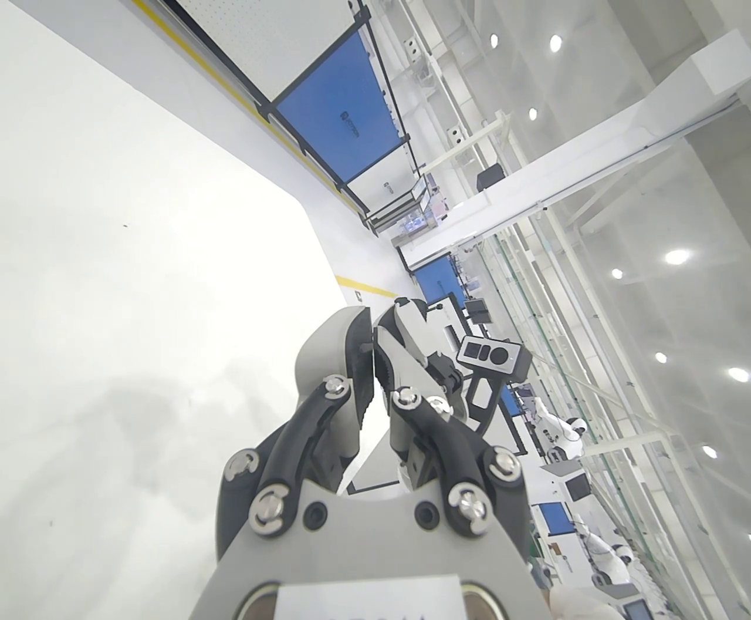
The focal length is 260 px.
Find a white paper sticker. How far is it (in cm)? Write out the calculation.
Location: (415, 597)
Opposite edges: (277, 597), (462, 597)
Size in pixels = 462 - 277 = 185 px
Physical size ~ 3.2 cm
Distance from the camera = focal length * physical size / size in pixels = 260 * 3.2 / 185 = 4.5 cm
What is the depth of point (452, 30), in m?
3.74
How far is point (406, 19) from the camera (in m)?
3.29
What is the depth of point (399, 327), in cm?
20.7
